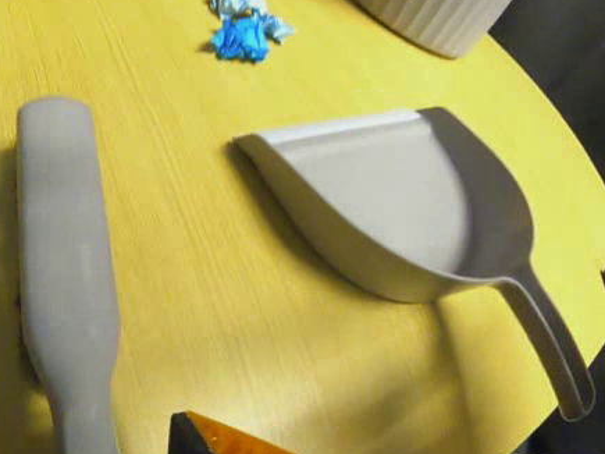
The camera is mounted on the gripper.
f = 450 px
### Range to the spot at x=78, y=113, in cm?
About 17.2 centimetres.

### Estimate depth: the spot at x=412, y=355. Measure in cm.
About 27.1 centimetres.

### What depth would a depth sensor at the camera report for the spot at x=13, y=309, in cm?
About 17.1 centimetres.

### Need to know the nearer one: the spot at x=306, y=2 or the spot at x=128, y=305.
The spot at x=128, y=305.

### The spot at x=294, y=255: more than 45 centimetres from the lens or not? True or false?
False.

